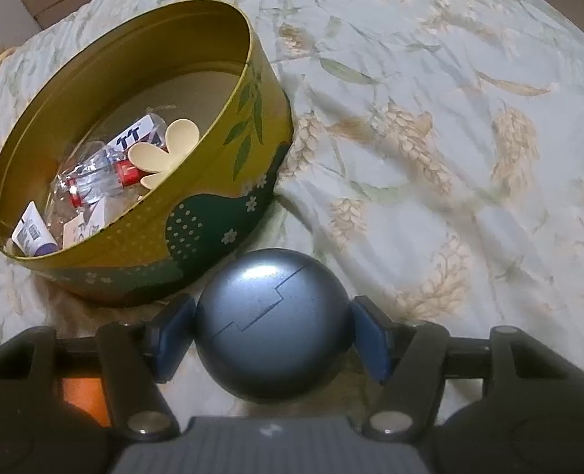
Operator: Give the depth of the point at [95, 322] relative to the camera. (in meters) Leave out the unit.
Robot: 0.283
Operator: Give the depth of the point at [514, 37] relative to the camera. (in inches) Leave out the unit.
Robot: 10.8
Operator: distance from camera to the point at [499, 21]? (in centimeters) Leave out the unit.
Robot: 28.9
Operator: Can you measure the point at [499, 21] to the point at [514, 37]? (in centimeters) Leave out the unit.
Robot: 2.6
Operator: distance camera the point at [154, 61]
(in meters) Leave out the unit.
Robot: 0.398
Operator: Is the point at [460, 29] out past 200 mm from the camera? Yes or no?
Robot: yes
